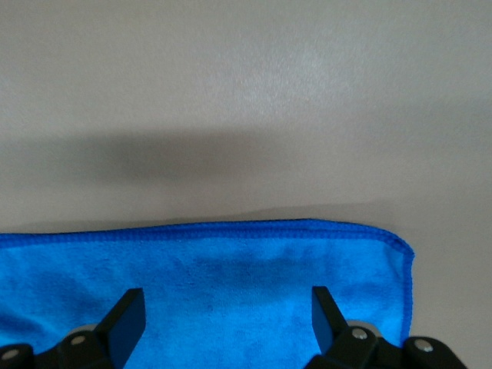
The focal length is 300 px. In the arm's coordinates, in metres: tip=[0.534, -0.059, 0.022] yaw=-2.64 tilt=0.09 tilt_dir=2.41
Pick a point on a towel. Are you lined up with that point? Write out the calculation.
Towel: pixel (227, 284)
Where the gripper would land: (229, 273)
Gap right in the image ≈ -0.001 m
Gap up in the image ≈ -0.008 m
Image right, in the arm's axes = (cos(yaw), sin(yaw)) = (cos(-2.64), sin(-2.64)) = (-0.877, -0.481)
Image up, in the arm's axes = (-sin(yaw), cos(yaw)) = (0.481, -0.877)
Move = gap right × image right + gap up × image up = -0.001 × (-0.877, -0.481) + (-0.008) × (0.481, -0.877) = (-0.003, 0.007) m
Target = tip + move = (0.534, -0.059) + (-0.003, 0.007) = (0.531, -0.052) m
Length of the move = √((-0.003)² + 0.007²) = 0.008 m
Lined up (within 0.02 m)? 0.008 < 0.02, so yes
